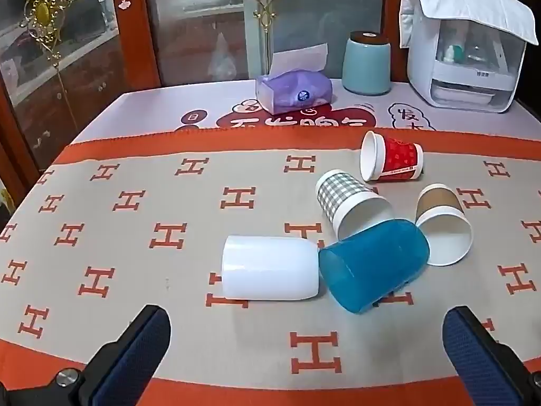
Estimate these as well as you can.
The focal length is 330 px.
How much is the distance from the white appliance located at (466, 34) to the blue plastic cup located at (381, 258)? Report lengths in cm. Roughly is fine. Best guess: 58 centimetres.
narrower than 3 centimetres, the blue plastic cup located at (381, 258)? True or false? false
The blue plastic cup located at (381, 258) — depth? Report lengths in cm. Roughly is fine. Depth: 30 centimetres.
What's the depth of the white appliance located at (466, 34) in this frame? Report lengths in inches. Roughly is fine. Roughly 22 inches.
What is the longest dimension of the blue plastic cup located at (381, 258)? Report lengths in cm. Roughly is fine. 11 centimetres, roughly.
